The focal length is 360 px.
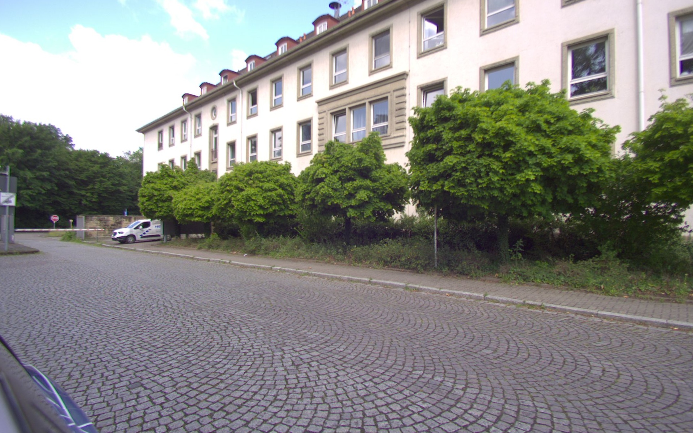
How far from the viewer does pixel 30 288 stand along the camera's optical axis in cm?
820

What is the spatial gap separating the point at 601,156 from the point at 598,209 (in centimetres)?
219

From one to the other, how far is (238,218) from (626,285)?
1436 centimetres

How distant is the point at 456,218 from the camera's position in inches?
435

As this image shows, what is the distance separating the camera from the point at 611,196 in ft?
30.2

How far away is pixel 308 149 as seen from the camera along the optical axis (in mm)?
22186

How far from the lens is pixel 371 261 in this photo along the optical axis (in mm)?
12173

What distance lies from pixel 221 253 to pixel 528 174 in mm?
15233

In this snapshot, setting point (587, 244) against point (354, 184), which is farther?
point (354, 184)

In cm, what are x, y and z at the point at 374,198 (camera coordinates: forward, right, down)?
(1234, 115, -57)

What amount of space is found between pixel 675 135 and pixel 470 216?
4.38 meters

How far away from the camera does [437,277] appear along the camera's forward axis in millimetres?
9859

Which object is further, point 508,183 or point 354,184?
point 354,184

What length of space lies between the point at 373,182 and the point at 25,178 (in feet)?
235

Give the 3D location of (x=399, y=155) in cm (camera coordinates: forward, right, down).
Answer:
(1757, 286, -282)

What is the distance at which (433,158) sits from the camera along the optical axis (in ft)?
32.0

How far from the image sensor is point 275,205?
16.6 meters

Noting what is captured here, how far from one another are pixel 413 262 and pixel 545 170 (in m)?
4.52

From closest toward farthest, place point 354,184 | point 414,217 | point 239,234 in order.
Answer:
point 354,184
point 414,217
point 239,234

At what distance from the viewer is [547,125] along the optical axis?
804cm

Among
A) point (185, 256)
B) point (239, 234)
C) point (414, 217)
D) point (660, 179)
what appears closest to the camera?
point (660, 179)

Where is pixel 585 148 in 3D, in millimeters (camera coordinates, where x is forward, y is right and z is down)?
(7439, 5051, -1343)

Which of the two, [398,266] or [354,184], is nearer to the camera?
[398,266]
